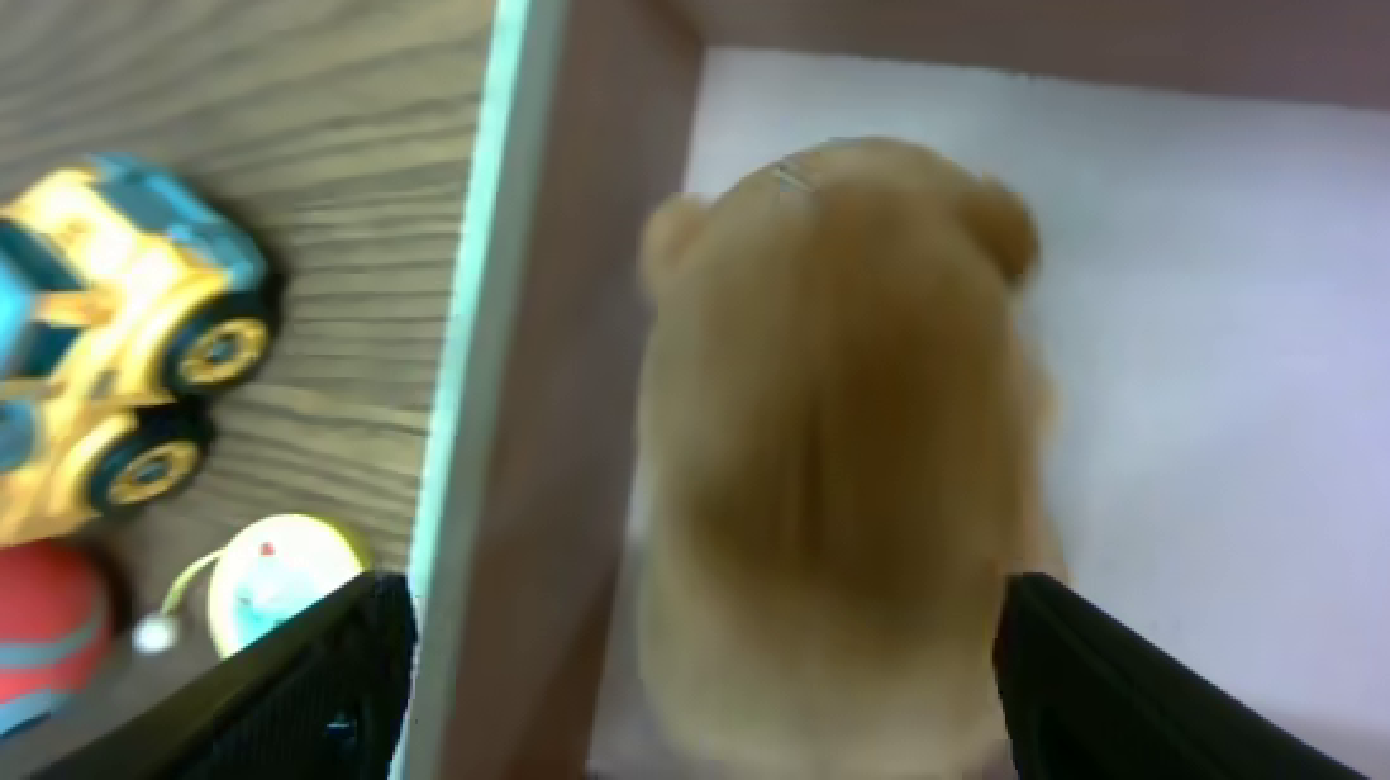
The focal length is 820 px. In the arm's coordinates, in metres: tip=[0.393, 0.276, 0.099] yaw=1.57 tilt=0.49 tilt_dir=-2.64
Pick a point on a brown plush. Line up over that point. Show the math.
Brown plush: at (846, 396)
Spot straight below the gripper: (737, 555)
Gap right in the image ≈ 0.016 m
Gap up in the image ≈ 0.024 m
Image right, in the arm's axes = (cos(yaw), sin(yaw)) = (cos(1.57), sin(1.57)) = (0.001, 1.000)
Image up, in the arm's axes = (-sin(yaw), cos(yaw)) = (-1.000, 0.001)
Move = gap right × image right + gap up × image up = 0.016 × (0.001, 1.000) + 0.024 × (-1.000, 0.001) = (-0.024, 0.016) m
Target = tip + move = (0.393, 0.276) + (-0.024, 0.016) = (0.369, 0.292) m
Distance to move = √((-0.024)² + 0.016²) = 0.029 m
Lined up before the move (within 0.02 m)? 0.029 ≥ 0.02, so no
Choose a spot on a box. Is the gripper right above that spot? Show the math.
Box: at (1201, 54)
Spot straight below the gripper: (737, 555)
Gap right in the image ≈ 0.078 m
Gap up in the image ≈ 0.086 m
Image right, in the arm's axes = (cos(yaw), sin(yaw)) = (cos(1.57), sin(1.57)) = (0.001, 1.000)
Image up, in the arm's axes = (-sin(yaw), cos(yaw)) = (-1.000, 0.001)
Move = gap right × image right + gap up × image up = 0.078 × (0.001, 1.000) + 0.086 × (-1.000, 0.001) = (-0.086, 0.078) m
Target = tip + move = (0.393, 0.276) + (-0.086, 0.078) = (0.307, 0.354) m
Distance to move = √((-0.086)² + 0.078²) = 0.116 m
Lined up (within 0.02 m)? 0.116 ≥ 0.02, so no
